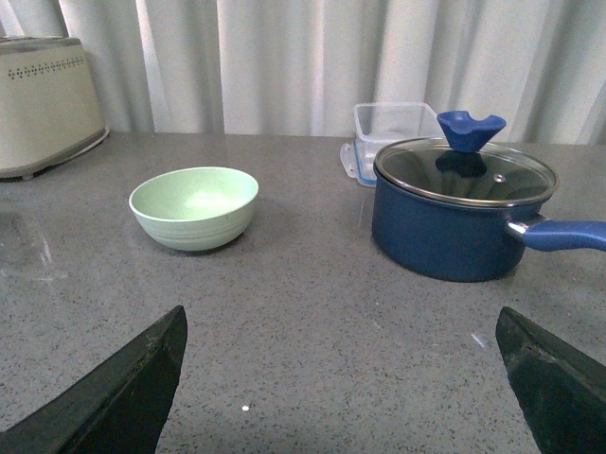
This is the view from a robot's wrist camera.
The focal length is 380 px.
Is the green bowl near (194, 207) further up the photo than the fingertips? Yes.
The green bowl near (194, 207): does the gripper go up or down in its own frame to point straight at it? Down.
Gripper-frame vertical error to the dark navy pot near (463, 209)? Down 7.1 cm.
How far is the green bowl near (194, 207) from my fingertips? 38.2 cm.
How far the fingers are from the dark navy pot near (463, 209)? 25.0 cm.
